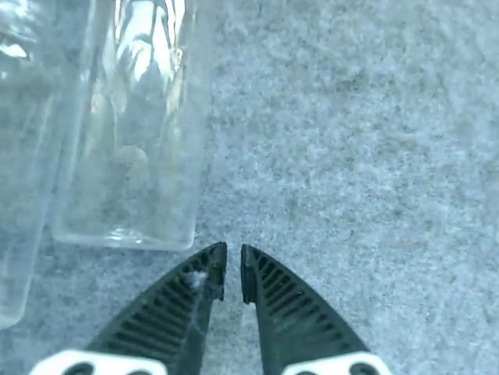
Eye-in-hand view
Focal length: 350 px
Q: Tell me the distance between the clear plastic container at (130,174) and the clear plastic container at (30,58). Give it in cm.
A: 6 centimeters.
